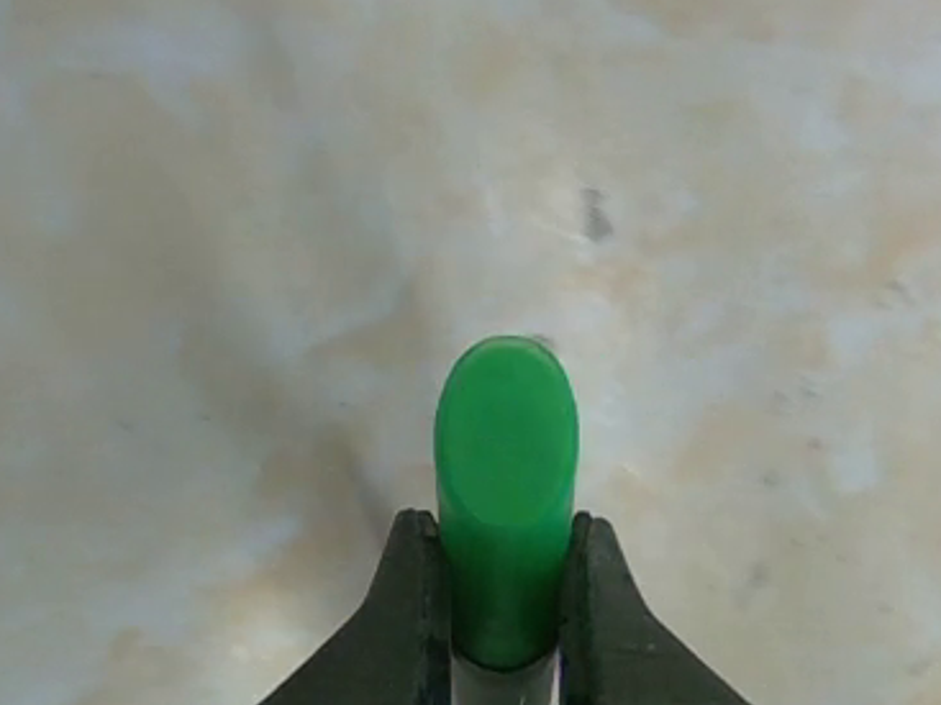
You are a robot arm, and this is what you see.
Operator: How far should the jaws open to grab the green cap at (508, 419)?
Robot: 0.014 meters
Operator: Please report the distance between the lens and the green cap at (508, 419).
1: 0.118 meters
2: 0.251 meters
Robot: 1
